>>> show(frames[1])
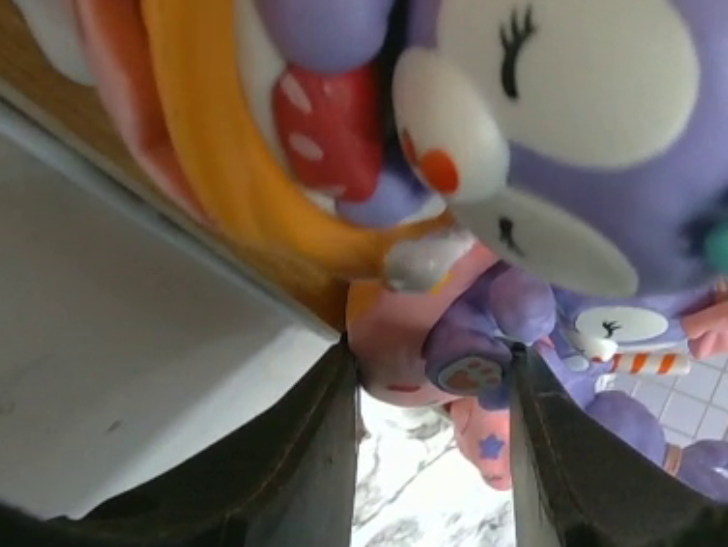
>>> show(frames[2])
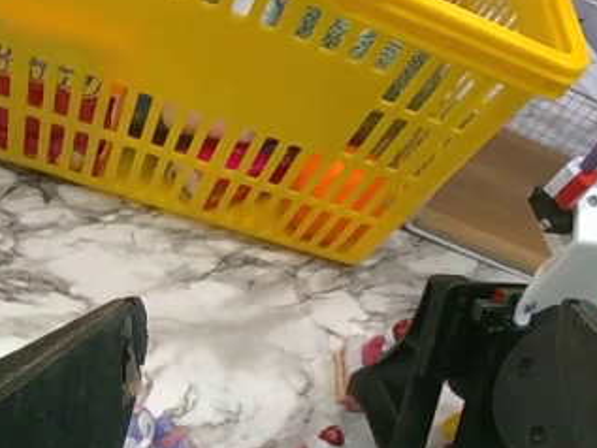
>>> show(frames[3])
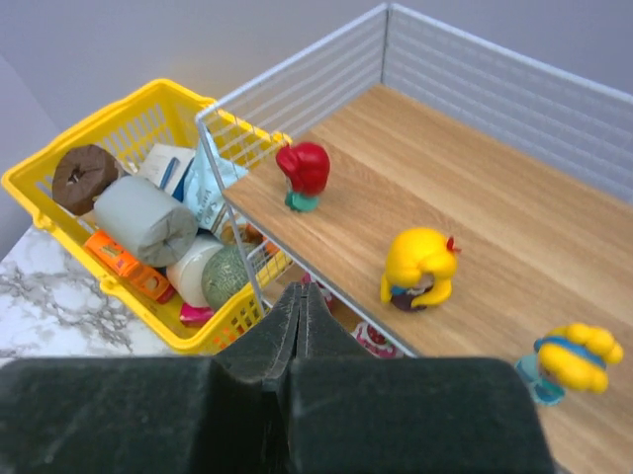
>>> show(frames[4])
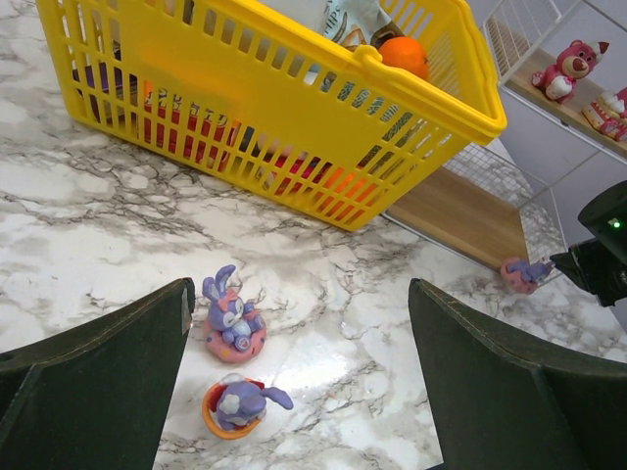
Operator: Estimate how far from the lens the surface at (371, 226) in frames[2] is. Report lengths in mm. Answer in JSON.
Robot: {"result_mm": 510}
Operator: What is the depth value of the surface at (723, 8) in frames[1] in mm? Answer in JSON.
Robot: {"result_mm": 43}
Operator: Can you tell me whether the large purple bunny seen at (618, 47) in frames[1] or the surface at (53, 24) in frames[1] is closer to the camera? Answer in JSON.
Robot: {"result": "large purple bunny seen at (618, 47) in frames[1]"}
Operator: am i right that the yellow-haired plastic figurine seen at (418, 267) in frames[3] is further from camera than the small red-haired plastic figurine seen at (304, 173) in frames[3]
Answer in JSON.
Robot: {"result": false}
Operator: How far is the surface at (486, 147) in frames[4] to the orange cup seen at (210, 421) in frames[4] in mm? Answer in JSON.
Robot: {"result_mm": 830}
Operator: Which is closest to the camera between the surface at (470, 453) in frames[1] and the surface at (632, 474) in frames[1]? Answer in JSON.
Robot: {"result": "surface at (632, 474) in frames[1]"}
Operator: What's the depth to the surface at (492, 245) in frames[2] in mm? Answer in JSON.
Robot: {"result_mm": 620}
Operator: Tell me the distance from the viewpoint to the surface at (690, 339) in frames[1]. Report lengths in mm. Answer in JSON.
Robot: {"result_mm": 132}
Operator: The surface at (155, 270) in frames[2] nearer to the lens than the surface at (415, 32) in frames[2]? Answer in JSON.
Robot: {"result": false}
